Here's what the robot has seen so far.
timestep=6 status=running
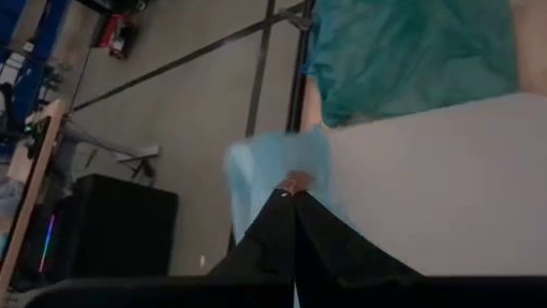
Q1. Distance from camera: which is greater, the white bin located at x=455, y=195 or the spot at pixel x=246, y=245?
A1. the white bin located at x=455, y=195

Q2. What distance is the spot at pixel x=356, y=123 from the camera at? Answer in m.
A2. 0.49 m

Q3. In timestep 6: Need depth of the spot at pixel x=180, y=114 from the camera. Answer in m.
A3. 2.54 m

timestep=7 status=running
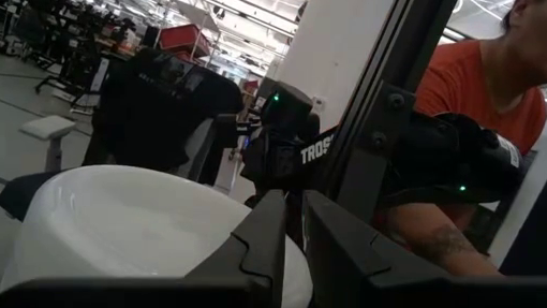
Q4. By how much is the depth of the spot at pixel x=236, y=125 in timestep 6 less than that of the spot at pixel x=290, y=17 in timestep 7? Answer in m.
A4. 2.28 m

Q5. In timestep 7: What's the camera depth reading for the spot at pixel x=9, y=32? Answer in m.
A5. 3.89 m

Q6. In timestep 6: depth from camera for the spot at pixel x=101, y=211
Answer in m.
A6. 1.84 m

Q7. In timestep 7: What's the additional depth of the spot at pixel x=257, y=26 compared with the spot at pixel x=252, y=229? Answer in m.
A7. 4.25 m

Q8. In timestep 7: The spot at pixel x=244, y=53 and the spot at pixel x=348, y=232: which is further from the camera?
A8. the spot at pixel x=244, y=53

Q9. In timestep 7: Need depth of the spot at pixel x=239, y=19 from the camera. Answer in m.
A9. 4.30 m

